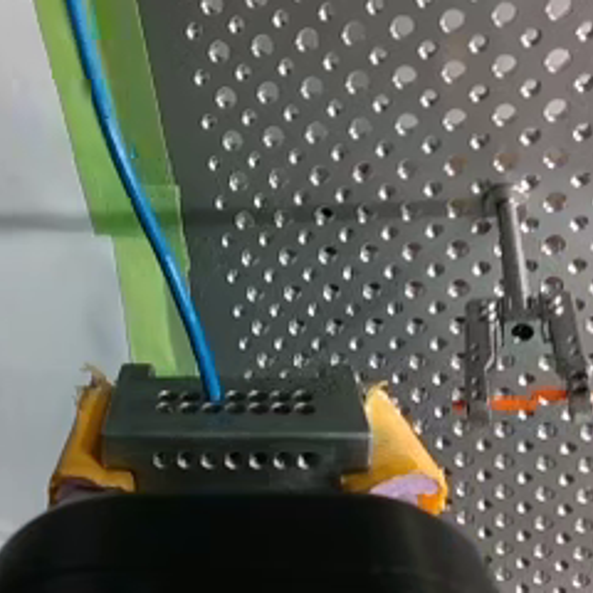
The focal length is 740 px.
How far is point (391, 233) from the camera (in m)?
0.354
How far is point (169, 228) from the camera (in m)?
0.382
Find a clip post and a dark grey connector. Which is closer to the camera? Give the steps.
Clip post: at (512, 250), depth ≈ 27.7 cm
Dark grey connector: at (235, 413), depth ≈ 12.5 cm
Comparison: 12.5 < 27.7
Answer: dark grey connector
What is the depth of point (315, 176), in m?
0.351
